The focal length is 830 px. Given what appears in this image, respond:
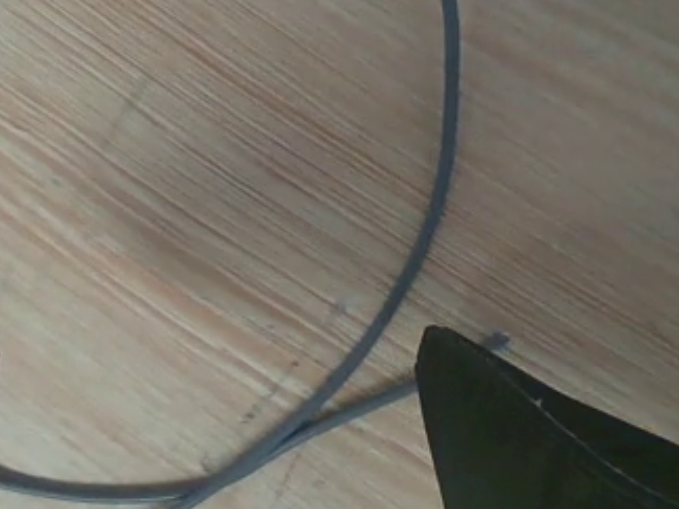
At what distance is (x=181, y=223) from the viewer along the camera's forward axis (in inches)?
6.66

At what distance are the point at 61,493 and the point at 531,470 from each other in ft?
0.394

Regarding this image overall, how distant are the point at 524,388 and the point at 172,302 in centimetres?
8.4

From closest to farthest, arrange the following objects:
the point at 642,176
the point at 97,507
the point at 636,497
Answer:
the point at 636,497, the point at 642,176, the point at 97,507

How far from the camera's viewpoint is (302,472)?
0.173 meters

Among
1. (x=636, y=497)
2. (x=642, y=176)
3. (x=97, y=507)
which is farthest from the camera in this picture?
(x=97, y=507)

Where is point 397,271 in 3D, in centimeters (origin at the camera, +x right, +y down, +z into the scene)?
(1.1, 0.3, 16.5)

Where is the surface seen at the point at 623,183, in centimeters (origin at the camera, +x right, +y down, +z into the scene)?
(5.2, -1.3, 15.9)

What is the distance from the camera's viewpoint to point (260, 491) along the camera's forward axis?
6.87 inches

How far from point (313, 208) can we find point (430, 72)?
0.034 m

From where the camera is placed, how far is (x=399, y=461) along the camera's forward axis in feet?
0.558

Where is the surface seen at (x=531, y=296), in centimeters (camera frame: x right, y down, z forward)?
(3.6, 0.8, 16.3)

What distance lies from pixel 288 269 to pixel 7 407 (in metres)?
0.073

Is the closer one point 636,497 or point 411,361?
point 636,497

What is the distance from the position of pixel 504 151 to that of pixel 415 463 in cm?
6.4

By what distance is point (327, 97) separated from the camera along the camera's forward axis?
163 mm

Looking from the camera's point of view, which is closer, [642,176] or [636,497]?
[636,497]

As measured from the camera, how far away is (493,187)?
0.161 meters

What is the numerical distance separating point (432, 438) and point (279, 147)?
0.063 metres

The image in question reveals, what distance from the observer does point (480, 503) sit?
0.393ft

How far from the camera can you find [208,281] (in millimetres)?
170

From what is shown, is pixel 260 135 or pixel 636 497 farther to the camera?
pixel 260 135

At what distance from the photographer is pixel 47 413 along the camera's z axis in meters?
0.178
